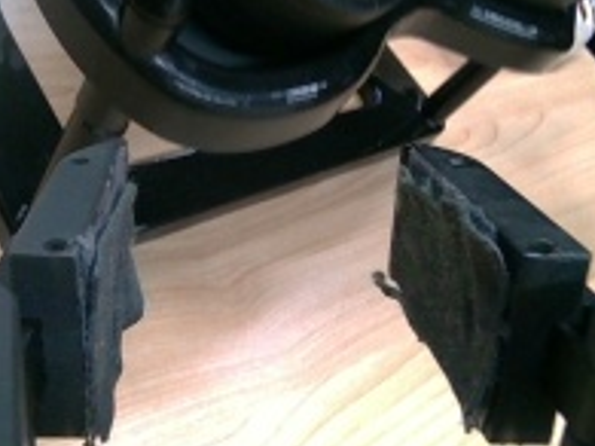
What distance separates pixel (514, 429) from the camera in inches? Leave out the unit. Answer: 3.4
What's the range from the camera to pixel (321, 197) in inches? Leave out the unit. Answer: 12.8
What distance is pixel (154, 248) from the camera at in inches? Leave out the unit. Answer: 10.1
Work out how far pixel (285, 297) is from the camera's viewpoint. (in inches) Leave out the unit. Answer: 11.0
Find the distance between pixel (355, 190) and the camera. (in inches) Leave out the unit. Answer: 13.5
In this image, which is closer: pixel (477, 151) or pixel (547, 349)? Answer: pixel (547, 349)
Determine the distance from pixel (477, 151) to pixel (514, 429). (in inches) Leave out the unit. Answer: 14.0
